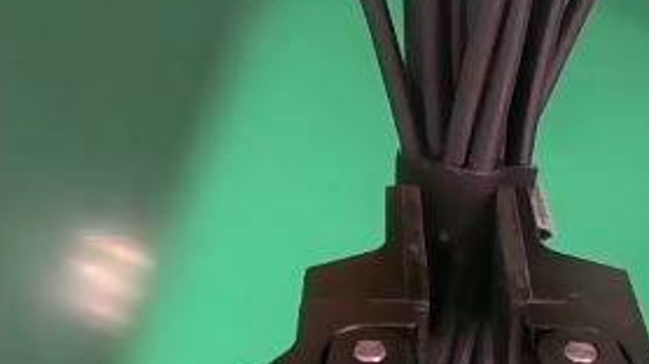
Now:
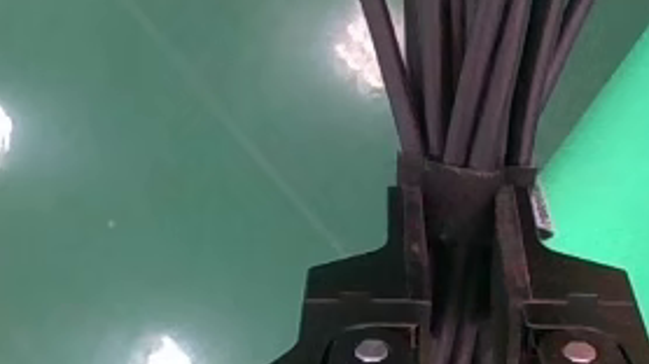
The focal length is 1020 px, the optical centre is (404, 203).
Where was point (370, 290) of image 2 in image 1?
on the gripper
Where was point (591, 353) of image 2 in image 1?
on the gripper
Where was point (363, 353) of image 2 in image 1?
on the gripper
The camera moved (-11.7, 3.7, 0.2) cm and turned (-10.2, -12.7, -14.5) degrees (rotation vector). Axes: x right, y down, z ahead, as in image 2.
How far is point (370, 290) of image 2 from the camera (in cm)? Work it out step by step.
Match in image 1: it moves with the camera, so can't triangulate
Estimated depth: about 14.0 cm
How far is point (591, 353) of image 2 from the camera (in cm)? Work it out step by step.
Match in image 1: it moves with the camera, so can't triangulate
Estimated depth: about 12.1 cm
